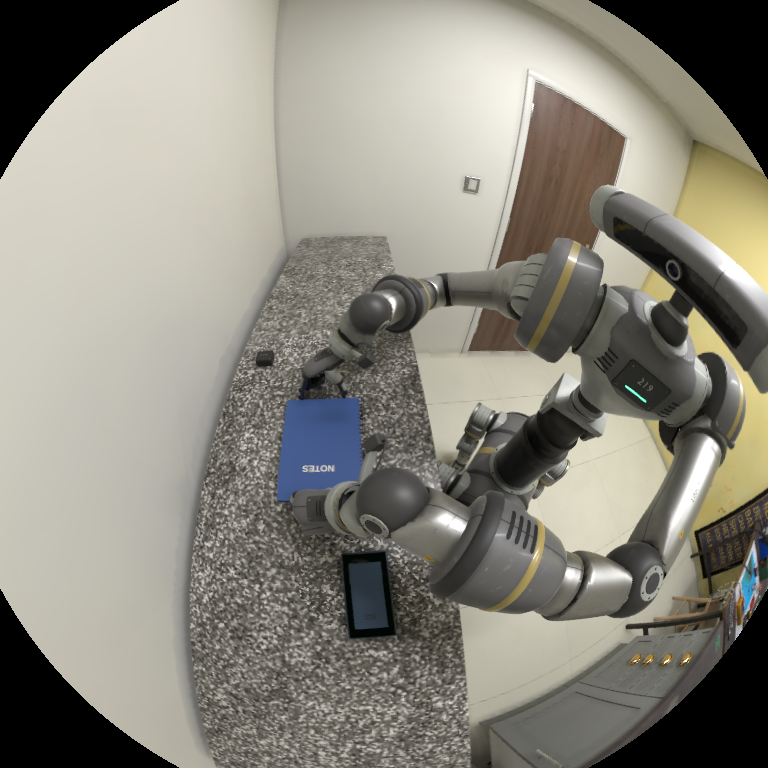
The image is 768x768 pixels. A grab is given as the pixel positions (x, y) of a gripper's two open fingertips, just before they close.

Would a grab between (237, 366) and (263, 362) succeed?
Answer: No

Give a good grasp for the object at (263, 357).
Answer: [[251, 362], [279, 358]]

